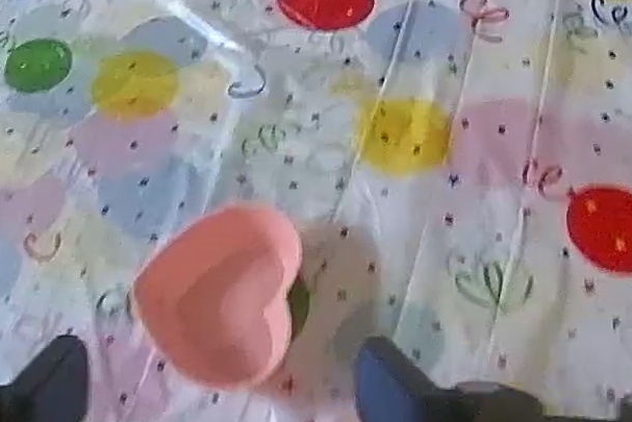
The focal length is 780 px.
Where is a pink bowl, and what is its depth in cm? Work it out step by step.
Position in the image: (208, 299)
Edge pixels: (202, 383), (227, 206)
Apparent span = √((227 - 202)² + (383 - 206)²) = 179 px
True span ≈ 7.3 cm
Depth = focal length · true span / apparent span = 780 · 7.3 / 179 = 31.8 cm
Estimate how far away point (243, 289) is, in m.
0.32
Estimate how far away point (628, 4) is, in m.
0.34
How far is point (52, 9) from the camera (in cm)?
44.5
